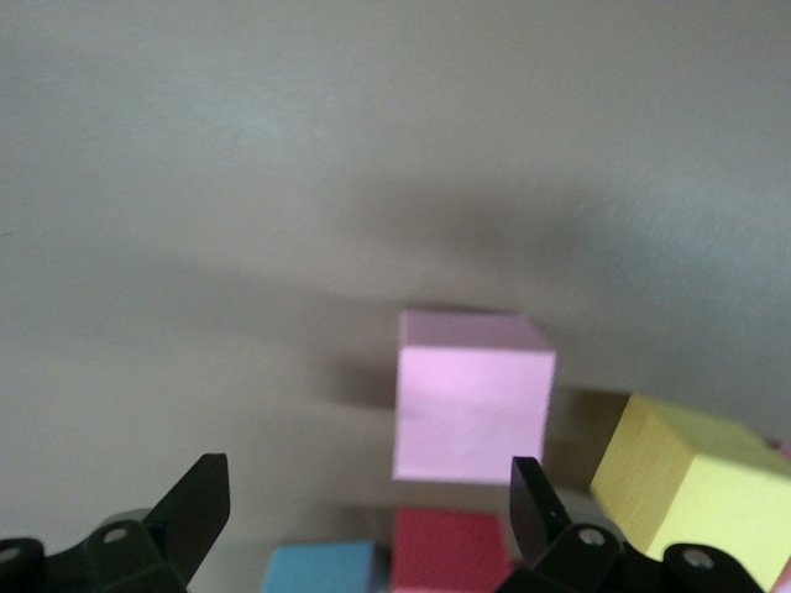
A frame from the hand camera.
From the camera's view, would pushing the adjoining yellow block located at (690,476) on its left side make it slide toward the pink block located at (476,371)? no
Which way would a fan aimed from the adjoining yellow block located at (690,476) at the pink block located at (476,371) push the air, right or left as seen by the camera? left
